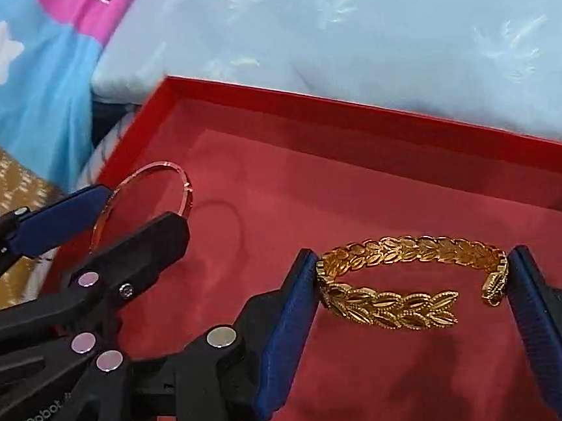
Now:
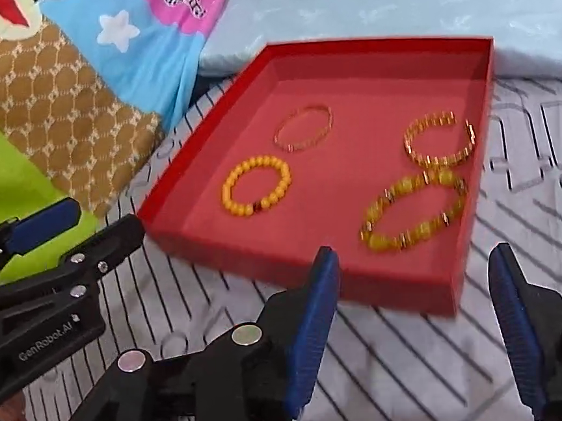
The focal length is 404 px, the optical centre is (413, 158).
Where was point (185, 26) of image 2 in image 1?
[86, 23]
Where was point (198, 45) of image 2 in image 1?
[92, 57]
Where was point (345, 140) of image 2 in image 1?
hidden
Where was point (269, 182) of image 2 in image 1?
hidden
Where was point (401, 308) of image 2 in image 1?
out of view
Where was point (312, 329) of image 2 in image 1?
on the gripper
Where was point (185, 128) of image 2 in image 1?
hidden
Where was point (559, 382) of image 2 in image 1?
on the gripper
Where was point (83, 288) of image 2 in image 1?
on the gripper
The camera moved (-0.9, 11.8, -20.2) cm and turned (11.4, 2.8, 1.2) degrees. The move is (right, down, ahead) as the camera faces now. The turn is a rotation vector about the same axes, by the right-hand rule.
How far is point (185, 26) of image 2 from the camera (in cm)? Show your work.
Same point in image 1: (86, 23)
Lens distortion: too large to triangulate
Estimated depth ≈ 48.3 cm
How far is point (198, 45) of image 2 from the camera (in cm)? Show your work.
Same point in image 1: (92, 57)
Lens distortion: too large to triangulate
Estimated depth ≈ 45.1 cm
